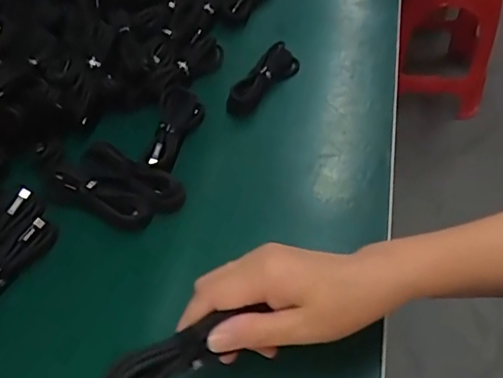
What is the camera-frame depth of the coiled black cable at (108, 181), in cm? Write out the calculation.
Opposite edges: (59, 162), (173, 211)
True span parallel to the image plane ≈ 11.3 cm
Span in the image = √((173 − 59)² + (211 − 162)²) = 124 px
Focal length ≈ 490 px
Distance = focal length × true span / span in the image = 490 × 11.3 / 124 = 44.7 cm
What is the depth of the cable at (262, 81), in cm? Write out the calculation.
Opposite edges: (227, 111), (292, 54)
True span parallel to the image plane ≈ 9.5 cm
Span in the image = √((292 − 227)² + (111 − 54)²) = 86 px
Distance = focal length × true span / span in the image = 490 × 9.5 / 86 = 54.1 cm
